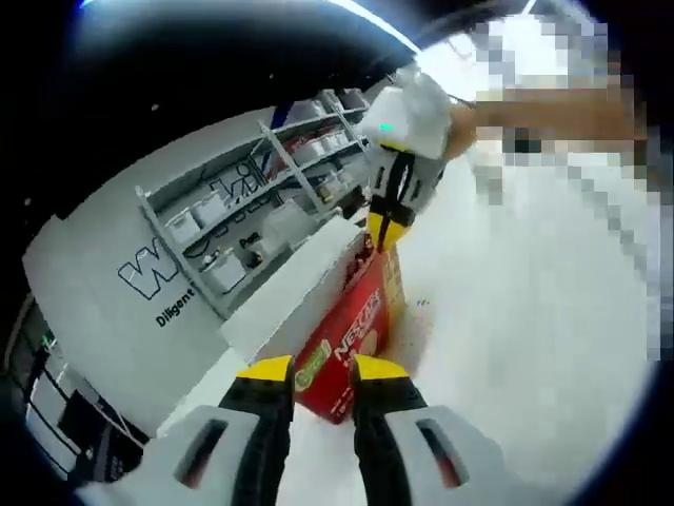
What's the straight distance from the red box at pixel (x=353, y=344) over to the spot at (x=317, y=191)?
It's about 282.5 centimeters.

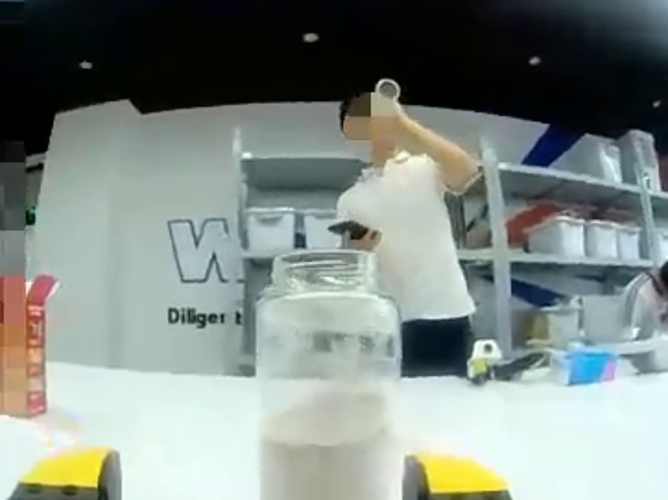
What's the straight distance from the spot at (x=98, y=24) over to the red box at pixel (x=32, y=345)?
It's about 239.6 centimeters.

